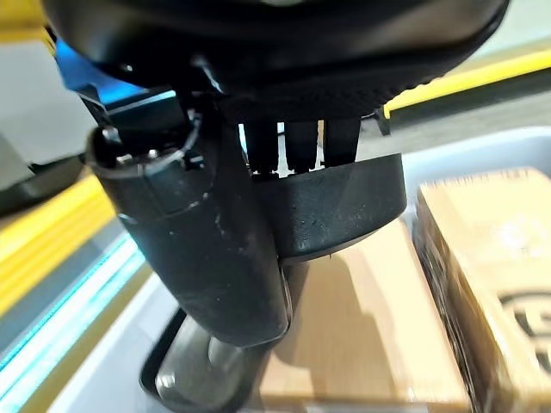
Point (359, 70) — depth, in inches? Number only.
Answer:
2.2
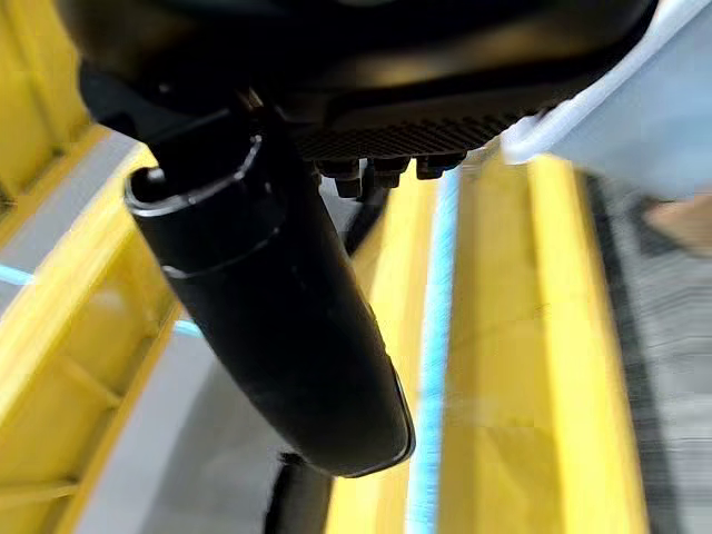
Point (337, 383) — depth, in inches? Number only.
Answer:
3.4
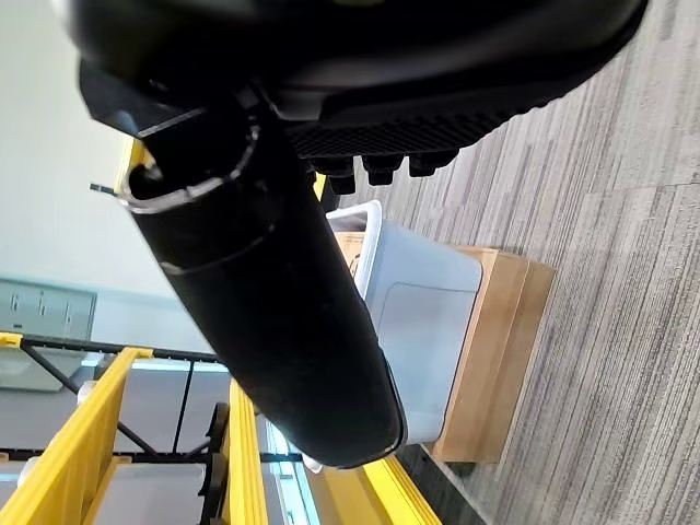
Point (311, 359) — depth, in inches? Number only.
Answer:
3.1
